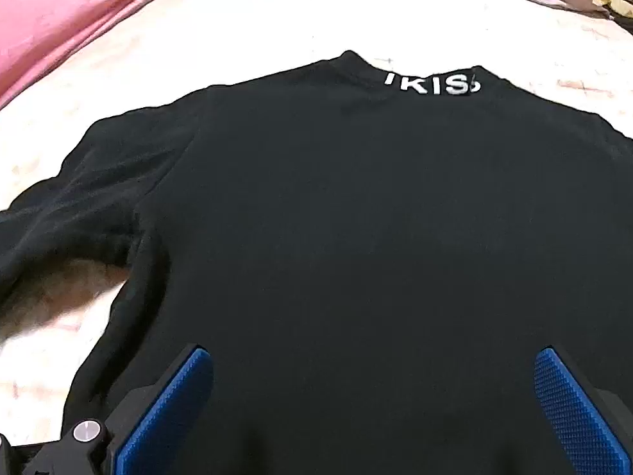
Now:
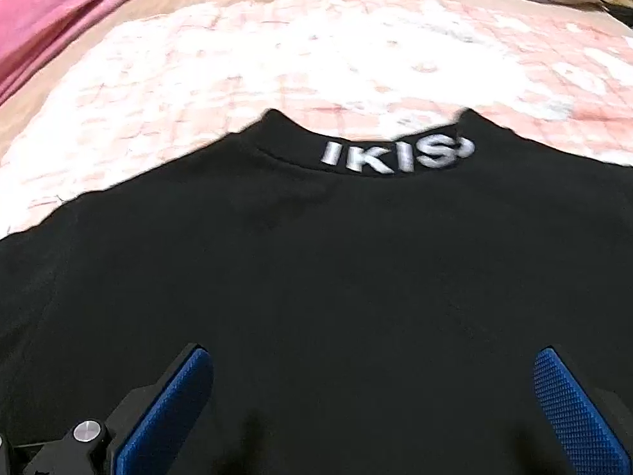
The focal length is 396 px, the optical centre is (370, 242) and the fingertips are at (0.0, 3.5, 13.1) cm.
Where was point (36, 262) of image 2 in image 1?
[171, 124]
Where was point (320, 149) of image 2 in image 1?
[383, 76]
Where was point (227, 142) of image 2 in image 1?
[320, 64]
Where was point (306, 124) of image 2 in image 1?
[372, 63]
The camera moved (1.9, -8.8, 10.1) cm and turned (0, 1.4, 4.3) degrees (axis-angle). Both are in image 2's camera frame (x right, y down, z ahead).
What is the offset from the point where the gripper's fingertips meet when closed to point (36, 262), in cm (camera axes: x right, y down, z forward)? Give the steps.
Match in image 1: (171, 124)
Lens distortion: too large to triangulate
Depth ≈ 15.4 cm
Right of the camera ≈ -17.8 cm
Down from the camera ≈ 1.1 cm
From the fingertips = (right, down, depth) − fingertips = (-17.8, 1.1, 15.4) − (0.0, 3.5, 13.1) = (-17.8, -2.4, 2.3) cm
Between the fingers? no
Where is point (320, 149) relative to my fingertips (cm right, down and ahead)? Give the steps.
Match in image 1: (383, 76)
Lens distortion: too large to triangulate
Depth ≈ 21.6 cm
Right of the camera = (x − centre x) × depth / focal length = (320 − 370) × 21.6 / 396 = -2.7 cm
Down from the camera = (y − centre y) × depth / focal length = (149 − 242) × 21.6 / 396 = -5.1 cm
From the fingertips = (right, down, depth) − fingertips = (-2.7, -5.1, 21.6) − (0.0, 3.5, 13.1) = (-2.7, -8.6, 8.5) cm
Between the fingers? no
